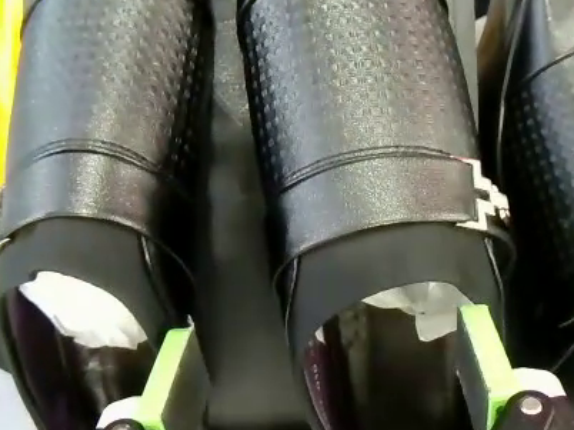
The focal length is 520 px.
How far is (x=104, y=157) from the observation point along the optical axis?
0.491ft

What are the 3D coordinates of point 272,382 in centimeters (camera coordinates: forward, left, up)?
(25.0, 0.8, -8.3)

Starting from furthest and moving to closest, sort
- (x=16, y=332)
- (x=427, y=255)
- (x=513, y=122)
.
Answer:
(x=513, y=122)
(x=16, y=332)
(x=427, y=255)

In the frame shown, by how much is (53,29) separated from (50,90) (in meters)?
0.027

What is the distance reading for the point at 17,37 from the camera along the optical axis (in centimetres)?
50.0

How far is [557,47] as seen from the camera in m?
0.183

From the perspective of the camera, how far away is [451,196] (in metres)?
0.141

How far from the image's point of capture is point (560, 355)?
17.9 cm

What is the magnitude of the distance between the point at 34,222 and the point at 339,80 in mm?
100

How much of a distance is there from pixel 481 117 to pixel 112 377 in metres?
0.205

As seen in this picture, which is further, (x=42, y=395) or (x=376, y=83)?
(x=42, y=395)

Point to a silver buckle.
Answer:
(487, 193)

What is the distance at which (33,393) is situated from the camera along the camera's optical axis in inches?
7.04

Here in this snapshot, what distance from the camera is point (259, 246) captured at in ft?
0.774

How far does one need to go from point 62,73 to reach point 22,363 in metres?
0.108

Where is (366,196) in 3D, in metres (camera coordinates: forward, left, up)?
(0.140, -0.022, 0.005)

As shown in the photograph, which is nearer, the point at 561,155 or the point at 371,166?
the point at 371,166

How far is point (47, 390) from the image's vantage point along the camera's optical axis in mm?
188
